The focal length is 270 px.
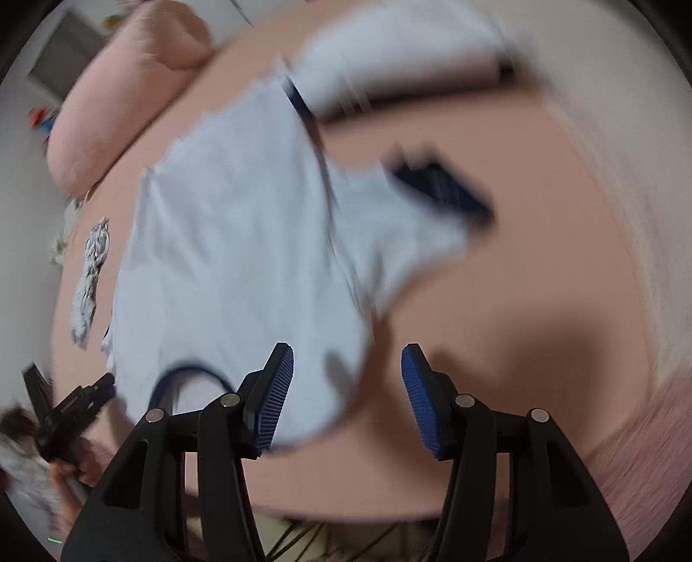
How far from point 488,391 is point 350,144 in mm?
256

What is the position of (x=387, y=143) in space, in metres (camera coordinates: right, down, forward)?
(0.041, -0.140, 0.234)

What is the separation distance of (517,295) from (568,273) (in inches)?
1.95

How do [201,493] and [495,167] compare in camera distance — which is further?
[495,167]

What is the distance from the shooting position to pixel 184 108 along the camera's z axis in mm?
530

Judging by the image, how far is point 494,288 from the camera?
0.168 meters

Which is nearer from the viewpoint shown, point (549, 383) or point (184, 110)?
point (549, 383)

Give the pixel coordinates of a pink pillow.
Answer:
[121,99]

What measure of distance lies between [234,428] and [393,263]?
6.06 inches

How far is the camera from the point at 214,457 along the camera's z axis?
0.165 feet

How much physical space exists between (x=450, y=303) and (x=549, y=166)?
16.0 cm

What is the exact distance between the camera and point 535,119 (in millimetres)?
180

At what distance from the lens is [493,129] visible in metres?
0.196

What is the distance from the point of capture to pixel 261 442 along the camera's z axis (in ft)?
0.224

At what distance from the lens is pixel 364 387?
0.182 m

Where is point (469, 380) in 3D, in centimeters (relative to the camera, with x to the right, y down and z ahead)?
(8.3, 6.3, 15.9)

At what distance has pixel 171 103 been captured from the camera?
60.6 cm

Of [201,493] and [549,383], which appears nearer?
[201,493]
